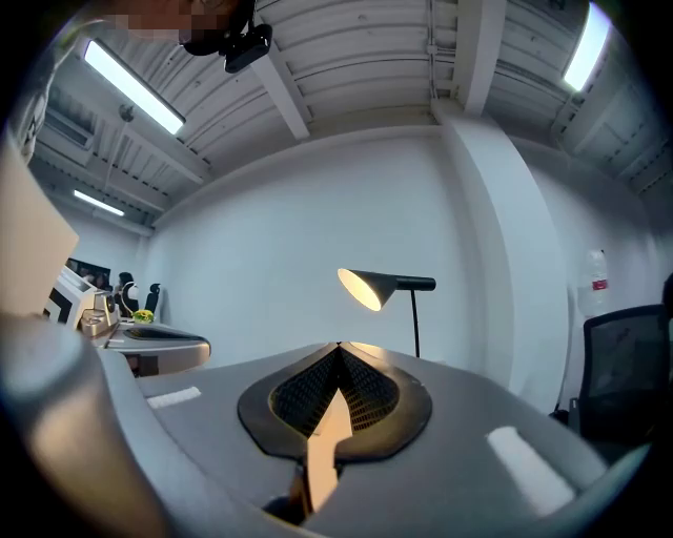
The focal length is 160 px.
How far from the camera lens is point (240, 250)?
1439 millimetres

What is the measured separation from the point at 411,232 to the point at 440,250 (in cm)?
22.3

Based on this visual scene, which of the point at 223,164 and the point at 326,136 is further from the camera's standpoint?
the point at 223,164

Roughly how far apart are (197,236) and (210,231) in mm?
382

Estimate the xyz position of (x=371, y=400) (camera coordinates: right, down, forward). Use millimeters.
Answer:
(18, 72, 69)

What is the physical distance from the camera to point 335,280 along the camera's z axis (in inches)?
43.42

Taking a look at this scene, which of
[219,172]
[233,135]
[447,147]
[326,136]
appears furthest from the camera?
[219,172]

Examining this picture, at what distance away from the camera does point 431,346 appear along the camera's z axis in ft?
2.756

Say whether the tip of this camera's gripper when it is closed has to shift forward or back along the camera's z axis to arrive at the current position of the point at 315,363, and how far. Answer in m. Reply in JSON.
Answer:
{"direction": "back", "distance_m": 0.025}

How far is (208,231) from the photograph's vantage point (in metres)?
1.701

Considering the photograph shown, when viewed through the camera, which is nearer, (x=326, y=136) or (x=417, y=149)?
(x=417, y=149)

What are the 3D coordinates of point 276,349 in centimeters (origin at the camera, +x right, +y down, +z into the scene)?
(-49.1, 65.6, 113.5)

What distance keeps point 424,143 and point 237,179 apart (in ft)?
7.061

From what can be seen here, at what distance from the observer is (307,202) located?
1298 mm

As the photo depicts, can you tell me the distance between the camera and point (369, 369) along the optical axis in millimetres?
75

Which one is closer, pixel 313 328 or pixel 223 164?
pixel 313 328

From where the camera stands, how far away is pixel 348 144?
1.289 metres

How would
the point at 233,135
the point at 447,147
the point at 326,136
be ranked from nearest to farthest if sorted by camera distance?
the point at 447,147 < the point at 326,136 < the point at 233,135

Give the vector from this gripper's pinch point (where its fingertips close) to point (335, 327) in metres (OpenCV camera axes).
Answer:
(-0.005, 0.357, 0.931)

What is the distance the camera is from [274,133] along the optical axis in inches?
59.65

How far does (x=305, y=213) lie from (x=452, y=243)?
44.66 inches

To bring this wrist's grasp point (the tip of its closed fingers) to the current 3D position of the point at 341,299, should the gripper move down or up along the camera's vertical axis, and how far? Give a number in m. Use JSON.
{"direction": "down", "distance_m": 0.172}

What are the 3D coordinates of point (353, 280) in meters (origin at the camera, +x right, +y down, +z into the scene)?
(0.041, 0.034, 0.405)

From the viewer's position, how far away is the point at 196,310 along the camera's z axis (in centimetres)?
155.6

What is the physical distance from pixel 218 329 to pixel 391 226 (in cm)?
190.4

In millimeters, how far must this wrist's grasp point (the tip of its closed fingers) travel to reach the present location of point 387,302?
941

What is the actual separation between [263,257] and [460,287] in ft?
4.993
